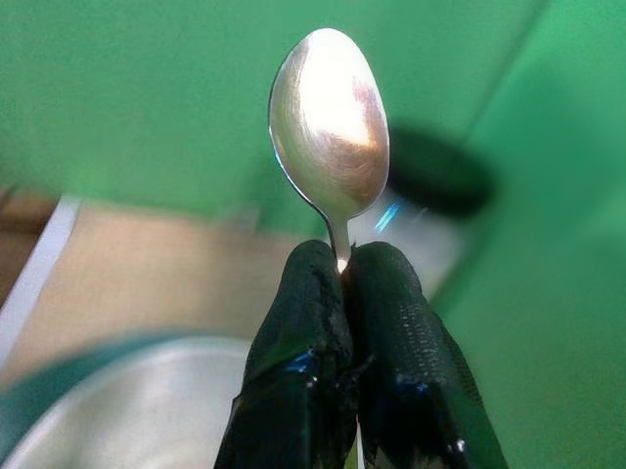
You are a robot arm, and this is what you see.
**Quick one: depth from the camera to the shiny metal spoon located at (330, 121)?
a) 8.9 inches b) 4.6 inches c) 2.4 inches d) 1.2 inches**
b) 4.6 inches

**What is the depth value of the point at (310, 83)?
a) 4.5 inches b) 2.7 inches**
a) 4.5 inches

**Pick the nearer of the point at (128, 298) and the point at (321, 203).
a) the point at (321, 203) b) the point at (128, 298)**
a) the point at (321, 203)

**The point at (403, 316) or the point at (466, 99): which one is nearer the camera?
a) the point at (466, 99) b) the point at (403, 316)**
b) the point at (403, 316)

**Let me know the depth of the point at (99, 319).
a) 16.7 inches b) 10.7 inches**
b) 10.7 inches

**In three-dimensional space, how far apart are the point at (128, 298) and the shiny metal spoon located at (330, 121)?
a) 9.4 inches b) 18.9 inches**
a) 9.4 inches

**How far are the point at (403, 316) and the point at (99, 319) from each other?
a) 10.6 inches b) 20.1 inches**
a) 10.6 inches

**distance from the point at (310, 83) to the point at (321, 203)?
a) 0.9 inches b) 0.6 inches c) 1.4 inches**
c) 1.4 inches

